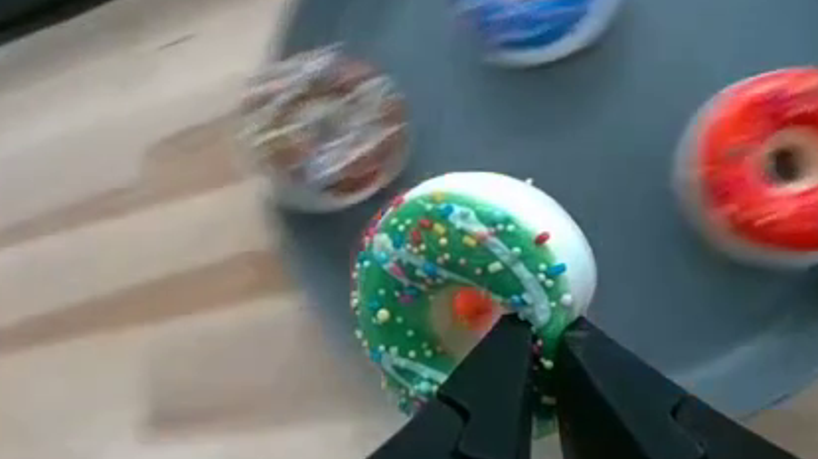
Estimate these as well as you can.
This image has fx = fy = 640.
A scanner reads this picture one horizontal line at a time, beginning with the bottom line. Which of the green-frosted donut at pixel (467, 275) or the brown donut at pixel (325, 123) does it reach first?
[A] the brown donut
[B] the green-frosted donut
B
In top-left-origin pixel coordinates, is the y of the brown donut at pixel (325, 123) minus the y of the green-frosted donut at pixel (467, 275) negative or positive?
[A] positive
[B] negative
B
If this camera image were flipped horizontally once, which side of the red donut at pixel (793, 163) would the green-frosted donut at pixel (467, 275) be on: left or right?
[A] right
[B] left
A
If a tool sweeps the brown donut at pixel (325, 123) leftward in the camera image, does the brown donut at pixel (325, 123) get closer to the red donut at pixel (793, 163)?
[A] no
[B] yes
A
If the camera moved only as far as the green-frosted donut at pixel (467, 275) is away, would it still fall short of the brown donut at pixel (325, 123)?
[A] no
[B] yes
B
